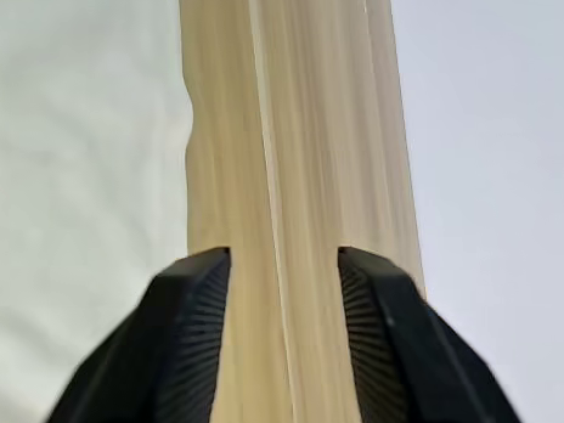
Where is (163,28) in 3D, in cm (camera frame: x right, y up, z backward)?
(-7.2, 11.0, -22.3)

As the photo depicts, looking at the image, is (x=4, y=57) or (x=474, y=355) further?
(x=4, y=57)

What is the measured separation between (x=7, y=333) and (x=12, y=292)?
0.048 ft

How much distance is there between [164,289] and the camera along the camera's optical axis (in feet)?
0.227

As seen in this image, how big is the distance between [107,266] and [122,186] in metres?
0.040

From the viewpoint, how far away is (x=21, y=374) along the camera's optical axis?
0.124 m

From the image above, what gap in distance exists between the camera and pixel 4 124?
0.133m

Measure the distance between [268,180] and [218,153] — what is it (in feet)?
0.207

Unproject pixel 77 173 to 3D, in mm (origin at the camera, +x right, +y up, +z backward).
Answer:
(-90, 17, -156)

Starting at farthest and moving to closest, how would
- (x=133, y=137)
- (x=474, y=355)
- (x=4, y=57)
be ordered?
1. (x=133, y=137)
2. (x=4, y=57)
3. (x=474, y=355)

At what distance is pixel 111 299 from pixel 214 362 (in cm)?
10.2

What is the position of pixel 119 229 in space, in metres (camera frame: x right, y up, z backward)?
(-0.078, -0.008, -0.171)

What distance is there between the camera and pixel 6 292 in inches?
4.88

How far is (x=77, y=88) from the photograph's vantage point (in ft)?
0.536

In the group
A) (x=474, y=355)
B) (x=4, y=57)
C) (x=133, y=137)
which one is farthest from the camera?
(x=133, y=137)

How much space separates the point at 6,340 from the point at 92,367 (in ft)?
0.291

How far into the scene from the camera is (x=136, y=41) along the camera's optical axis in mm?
201

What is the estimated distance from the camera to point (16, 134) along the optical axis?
136mm

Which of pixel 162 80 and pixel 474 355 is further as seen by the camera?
pixel 162 80

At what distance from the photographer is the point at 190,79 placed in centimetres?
23.7

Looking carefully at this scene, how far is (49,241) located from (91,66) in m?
0.088

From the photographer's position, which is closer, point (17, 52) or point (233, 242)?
point (17, 52)

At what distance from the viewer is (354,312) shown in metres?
0.077
